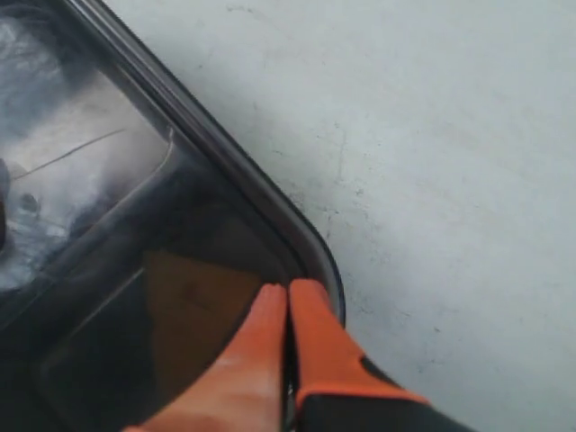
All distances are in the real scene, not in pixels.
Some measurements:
The estimated distance from point (562, 292) to point (319, 324) is 17.4 centimeters.
Measured in 3D, the distance from point (282, 37) to point (449, 324) is 16.4 centimeters.
From the viewpoint of this photo, point (449, 324) is 21.1 centimeters away.
